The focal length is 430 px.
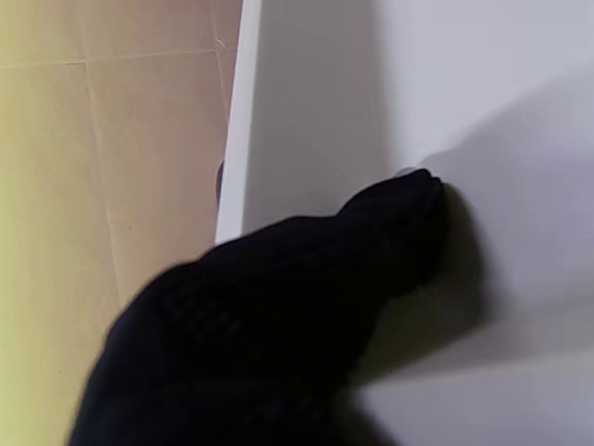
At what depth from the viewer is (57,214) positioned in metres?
0.34

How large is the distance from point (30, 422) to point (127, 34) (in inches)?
12.01

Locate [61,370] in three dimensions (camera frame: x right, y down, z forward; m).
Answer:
(-0.177, 0.112, 0.350)

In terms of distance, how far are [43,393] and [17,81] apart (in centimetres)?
23.7

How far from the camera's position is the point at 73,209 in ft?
1.13

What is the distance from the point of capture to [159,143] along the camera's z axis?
0.35m

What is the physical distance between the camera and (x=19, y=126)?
13.50 inches

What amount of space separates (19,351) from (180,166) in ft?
0.60

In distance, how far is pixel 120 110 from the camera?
0.34m

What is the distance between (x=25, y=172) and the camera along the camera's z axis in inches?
13.52

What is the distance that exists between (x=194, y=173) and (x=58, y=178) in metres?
0.10

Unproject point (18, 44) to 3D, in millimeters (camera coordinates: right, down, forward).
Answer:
(-208, -134, 342)

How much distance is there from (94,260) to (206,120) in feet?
0.45

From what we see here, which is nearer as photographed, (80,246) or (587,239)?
(587,239)

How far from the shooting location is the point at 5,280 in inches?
13.56

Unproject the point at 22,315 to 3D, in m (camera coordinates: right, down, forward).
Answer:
(-0.204, 0.069, 0.346)

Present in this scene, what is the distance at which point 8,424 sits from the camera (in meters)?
0.35

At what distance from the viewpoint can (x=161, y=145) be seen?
34.7 centimetres

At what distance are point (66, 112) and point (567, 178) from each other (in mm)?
349
